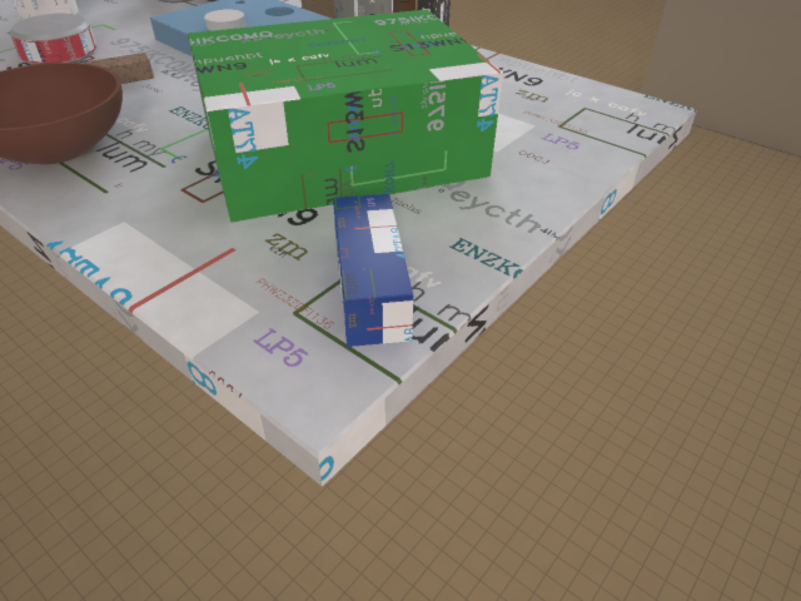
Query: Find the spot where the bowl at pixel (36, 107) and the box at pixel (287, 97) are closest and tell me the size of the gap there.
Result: 0.065 meters.
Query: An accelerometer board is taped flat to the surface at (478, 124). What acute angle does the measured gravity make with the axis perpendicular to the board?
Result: 90°.
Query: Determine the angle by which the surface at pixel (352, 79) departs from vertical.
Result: 90°.
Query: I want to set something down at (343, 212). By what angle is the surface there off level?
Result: 0°.
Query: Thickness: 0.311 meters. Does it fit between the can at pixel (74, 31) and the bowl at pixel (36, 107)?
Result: No.
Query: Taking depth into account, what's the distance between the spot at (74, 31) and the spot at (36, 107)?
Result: 0.176 meters.
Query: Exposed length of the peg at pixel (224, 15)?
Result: 0.012 meters.
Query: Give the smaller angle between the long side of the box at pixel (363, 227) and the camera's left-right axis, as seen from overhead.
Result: 82°.
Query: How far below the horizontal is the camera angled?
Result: 42°.
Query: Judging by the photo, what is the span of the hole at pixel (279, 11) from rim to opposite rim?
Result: 0.038 meters.
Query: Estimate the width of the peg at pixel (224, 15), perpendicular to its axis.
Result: 0.046 meters.
